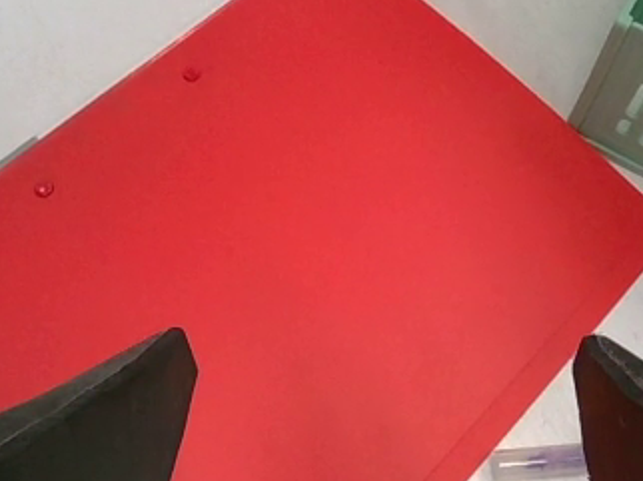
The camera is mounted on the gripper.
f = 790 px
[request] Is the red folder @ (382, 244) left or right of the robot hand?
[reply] Should be left.
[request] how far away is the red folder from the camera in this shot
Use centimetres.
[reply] Looks like 35.8 cm.
